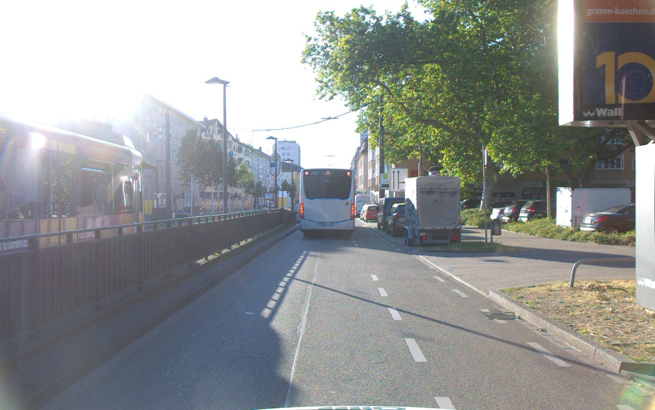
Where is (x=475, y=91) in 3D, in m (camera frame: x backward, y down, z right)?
(-33.71, -6.41, 8.75)

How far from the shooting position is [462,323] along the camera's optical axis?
726cm

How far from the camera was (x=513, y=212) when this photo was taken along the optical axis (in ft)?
103

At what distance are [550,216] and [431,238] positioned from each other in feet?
32.6

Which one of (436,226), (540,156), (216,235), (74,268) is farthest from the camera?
(540,156)

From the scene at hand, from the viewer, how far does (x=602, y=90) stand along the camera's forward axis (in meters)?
7.47

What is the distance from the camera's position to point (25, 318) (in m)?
4.86

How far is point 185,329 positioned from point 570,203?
20.9 metres

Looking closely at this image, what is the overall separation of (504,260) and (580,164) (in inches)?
530

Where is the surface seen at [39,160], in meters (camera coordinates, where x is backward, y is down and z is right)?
(-10.06, -0.72, -5.36)

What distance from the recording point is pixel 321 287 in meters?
10.2

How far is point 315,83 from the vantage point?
1507 inches

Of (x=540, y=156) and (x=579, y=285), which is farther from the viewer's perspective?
(x=540, y=156)

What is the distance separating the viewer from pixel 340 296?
929cm

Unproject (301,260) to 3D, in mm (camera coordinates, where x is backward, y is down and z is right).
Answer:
(-15291, 1553, -863)

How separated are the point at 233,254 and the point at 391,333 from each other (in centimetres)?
861

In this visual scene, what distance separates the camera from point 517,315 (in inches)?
308

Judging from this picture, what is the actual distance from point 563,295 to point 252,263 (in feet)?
25.8

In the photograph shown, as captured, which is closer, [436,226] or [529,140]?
[436,226]

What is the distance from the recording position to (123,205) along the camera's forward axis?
15.0 m

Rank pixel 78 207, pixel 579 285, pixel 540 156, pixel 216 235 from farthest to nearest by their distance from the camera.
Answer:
pixel 540 156, pixel 216 235, pixel 78 207, pixel 579 285

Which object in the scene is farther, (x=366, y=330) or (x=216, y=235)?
(x=216, y=235)

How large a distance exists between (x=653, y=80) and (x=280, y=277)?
24.8ft
